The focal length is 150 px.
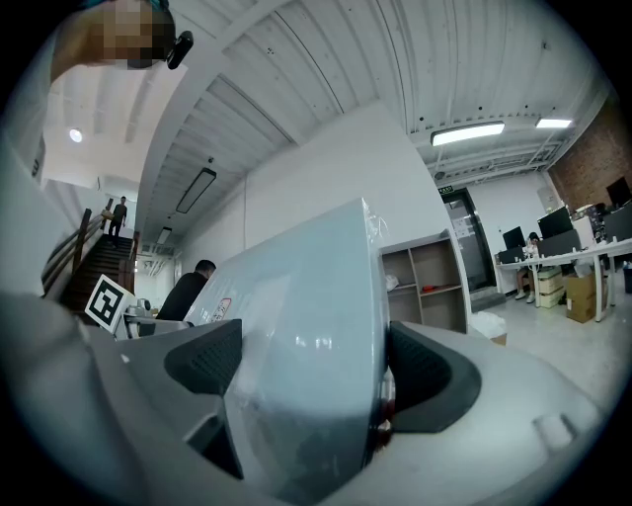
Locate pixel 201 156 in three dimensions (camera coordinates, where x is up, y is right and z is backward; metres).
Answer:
(1.285, -1.539, -1.531)

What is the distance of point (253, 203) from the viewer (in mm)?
1833

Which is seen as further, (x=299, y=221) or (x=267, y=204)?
(x=267, y=204)

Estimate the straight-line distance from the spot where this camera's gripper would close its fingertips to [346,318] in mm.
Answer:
50

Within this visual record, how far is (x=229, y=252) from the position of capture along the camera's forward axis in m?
1.960

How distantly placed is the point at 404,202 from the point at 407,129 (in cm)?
160.3

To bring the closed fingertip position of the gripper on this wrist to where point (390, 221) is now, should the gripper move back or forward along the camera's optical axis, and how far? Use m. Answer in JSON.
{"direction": "forward", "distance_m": 0.871}

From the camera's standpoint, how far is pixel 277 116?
1.135 metres

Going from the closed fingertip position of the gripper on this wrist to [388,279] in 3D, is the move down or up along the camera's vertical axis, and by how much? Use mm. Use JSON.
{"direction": "down", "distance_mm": 107}

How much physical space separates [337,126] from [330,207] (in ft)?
3.314

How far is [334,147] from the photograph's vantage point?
4.333 feet

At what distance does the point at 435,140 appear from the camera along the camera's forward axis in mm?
1220

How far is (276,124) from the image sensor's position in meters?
1.407

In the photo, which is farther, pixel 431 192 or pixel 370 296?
pixel 431 192

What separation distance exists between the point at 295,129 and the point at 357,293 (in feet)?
6.034

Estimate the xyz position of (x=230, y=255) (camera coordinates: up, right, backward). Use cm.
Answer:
(-5.8, -119.4, -193.6)

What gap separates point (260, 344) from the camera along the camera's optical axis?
8.2cm

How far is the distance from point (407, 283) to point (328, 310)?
1.003 m

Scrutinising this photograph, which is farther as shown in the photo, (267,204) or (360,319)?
(267,204)

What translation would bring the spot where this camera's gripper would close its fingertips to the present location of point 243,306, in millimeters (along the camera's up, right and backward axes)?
(8, -51, -4)

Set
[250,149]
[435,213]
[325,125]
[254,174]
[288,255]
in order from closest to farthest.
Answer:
1. [288,255]
2. [435,213]
3. [325,125]
4. [250,149]
5. [254,174]

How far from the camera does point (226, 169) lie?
6.258 feet

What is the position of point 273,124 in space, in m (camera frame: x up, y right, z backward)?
(1.489, -0.496, -1.399)

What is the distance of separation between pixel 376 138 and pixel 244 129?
1495 mm

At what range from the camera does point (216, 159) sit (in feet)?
5.505

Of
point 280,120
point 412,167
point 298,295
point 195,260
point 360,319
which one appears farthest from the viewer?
point 195,260

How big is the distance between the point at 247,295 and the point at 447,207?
4.152m
